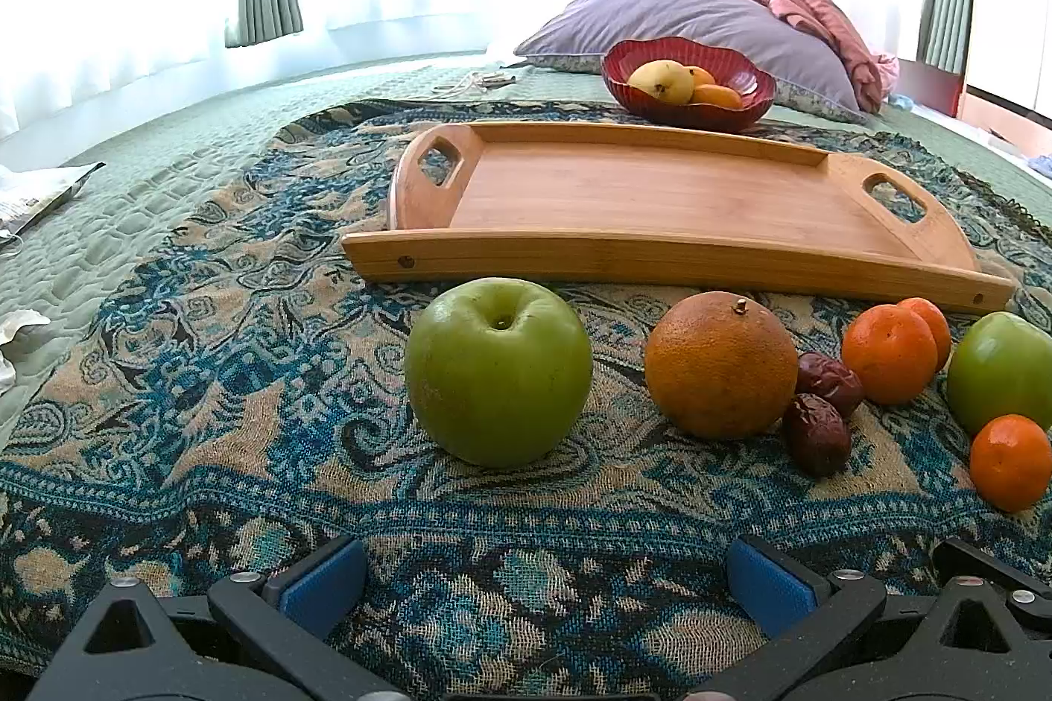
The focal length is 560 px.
To correct an aim that landed on the large orange at [721, 366] when the green apple was the target, which way in the image should it move, left or right?
Left
Which direction would be a mistaken instruction for sliding from the large orange at [721, 366] over to the green apple in this image, right or left?
Right
